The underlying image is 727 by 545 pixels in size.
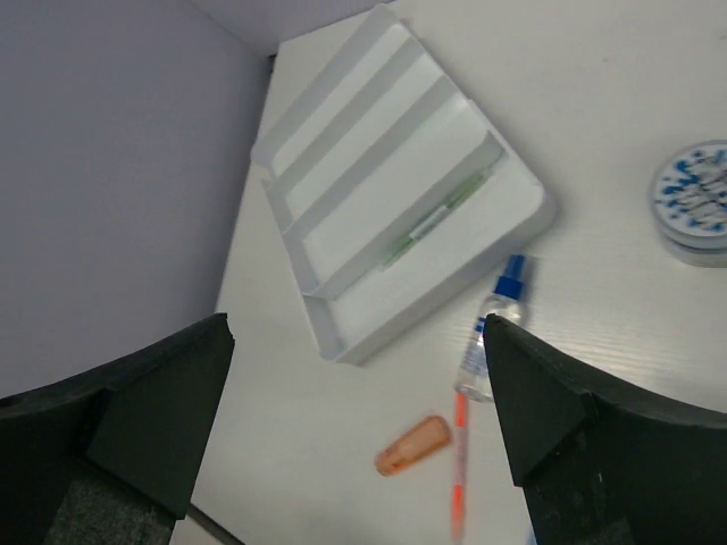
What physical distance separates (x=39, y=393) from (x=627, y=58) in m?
0.455

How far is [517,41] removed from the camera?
17.59 inches

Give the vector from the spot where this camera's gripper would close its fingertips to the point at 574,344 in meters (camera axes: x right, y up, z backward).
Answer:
(0.166, -0.041, -0.204)

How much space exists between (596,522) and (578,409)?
0.019 m

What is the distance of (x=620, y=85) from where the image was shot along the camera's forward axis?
375 mm

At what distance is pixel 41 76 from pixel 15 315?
11.00 inches

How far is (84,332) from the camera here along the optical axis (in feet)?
1.853

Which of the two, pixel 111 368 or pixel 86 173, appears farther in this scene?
pixel 86 173

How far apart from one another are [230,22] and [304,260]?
1.366 ft

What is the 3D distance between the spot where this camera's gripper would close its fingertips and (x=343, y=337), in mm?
349

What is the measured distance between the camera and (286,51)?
2.272 feet

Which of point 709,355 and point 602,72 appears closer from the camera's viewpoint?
point 709,355

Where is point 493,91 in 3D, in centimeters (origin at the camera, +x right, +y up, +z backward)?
(12.2, 18.1, -45.1)

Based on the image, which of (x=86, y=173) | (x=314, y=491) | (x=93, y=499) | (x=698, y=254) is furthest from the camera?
(x=86, y=173)

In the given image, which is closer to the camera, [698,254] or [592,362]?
[698,254]

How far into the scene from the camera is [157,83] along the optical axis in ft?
2.035

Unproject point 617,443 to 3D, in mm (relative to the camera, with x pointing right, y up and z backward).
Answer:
(37, -27, -68)

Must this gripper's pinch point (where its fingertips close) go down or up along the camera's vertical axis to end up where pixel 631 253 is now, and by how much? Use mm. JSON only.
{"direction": "up", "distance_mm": 31}

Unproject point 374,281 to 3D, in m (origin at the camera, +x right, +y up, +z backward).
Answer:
(0.001, -0.013, -0.486)

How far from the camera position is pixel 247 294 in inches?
24.44

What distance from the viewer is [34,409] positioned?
72 millimetres

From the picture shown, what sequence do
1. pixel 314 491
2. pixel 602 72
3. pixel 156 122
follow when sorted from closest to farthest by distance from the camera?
pixel 602 72
pixel 314 491
pixel 156 122

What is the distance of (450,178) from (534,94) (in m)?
0.114

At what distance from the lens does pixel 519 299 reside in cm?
38.7

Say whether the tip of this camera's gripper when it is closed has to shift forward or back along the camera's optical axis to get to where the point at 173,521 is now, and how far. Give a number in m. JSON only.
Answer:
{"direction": "back", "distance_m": 0.041}

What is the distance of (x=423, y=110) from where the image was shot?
18.96 inches

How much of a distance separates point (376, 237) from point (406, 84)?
19.9 centimetres
